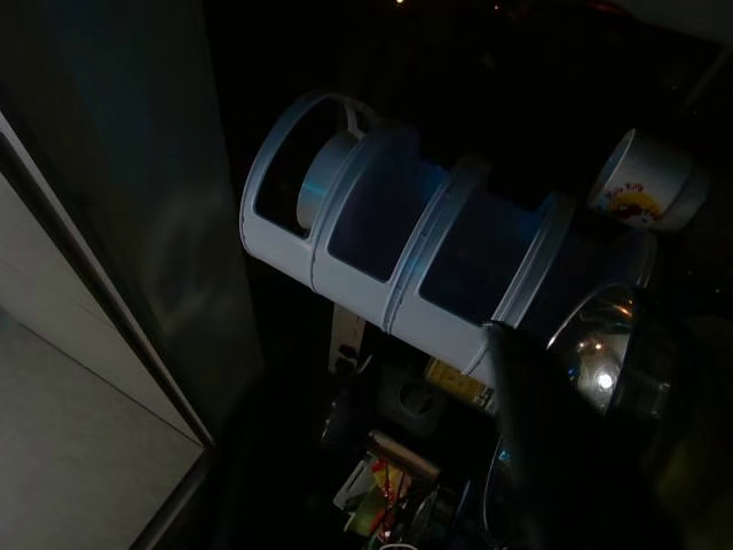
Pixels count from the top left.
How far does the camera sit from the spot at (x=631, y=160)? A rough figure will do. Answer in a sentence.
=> The spot at (x=631, y=160) sits about 426mm away.
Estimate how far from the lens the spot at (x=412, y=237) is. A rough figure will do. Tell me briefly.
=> 457mm or so.
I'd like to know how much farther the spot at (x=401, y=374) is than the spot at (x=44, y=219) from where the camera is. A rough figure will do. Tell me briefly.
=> Roughly 224mm farther from the camera.
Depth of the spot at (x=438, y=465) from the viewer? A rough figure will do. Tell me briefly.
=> Roughly 754mm from the viewpoint.
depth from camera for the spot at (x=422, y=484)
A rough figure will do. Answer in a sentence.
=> The depth is 772mm.
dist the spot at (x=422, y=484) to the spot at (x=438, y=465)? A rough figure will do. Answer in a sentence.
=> It comes to 51mm.
